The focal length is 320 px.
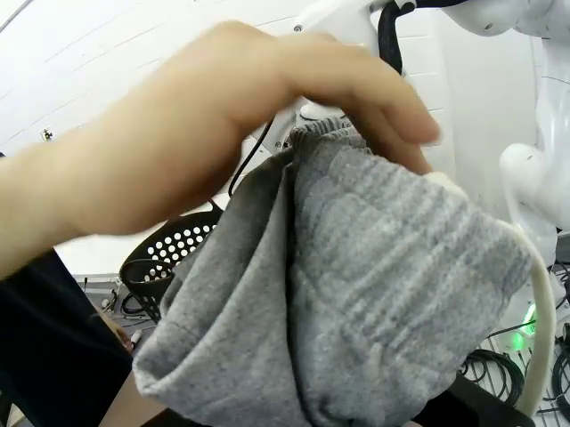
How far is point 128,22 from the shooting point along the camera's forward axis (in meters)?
1.51

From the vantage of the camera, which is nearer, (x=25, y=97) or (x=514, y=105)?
(x=514, y=105)

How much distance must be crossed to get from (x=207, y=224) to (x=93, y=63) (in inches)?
68.21

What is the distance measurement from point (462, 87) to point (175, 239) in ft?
5.14

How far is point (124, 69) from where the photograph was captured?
5.439 feet

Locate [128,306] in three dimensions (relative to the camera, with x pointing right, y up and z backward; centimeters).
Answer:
(-115.3, -66.1, -213.4)

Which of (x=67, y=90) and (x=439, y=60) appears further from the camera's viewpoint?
(x=67, y=90)

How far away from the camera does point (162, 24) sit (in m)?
1.52

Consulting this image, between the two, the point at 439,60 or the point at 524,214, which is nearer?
the point at 524,214

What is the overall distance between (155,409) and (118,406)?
84mm

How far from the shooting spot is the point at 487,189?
159.8cm

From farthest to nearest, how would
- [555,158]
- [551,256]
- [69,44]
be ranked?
[69,44] > [551,256] > [555,158]

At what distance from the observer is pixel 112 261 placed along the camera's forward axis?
3.492 ft

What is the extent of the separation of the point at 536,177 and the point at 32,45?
9.087 ft

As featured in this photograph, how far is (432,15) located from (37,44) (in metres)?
2.53

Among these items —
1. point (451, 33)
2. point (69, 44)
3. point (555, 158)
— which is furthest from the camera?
point (69, 44)

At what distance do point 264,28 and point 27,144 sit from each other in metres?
2.05

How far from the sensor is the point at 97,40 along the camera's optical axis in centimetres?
156.3

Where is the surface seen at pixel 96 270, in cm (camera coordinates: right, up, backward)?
(-68.7, -19.6, -103.0)

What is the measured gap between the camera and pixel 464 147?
1.55 meters

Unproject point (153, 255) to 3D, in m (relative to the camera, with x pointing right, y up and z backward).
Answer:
(-0.284, -0.084, -0.658)

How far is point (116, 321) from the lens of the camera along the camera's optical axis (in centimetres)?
201.7

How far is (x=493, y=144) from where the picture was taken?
148.7cm
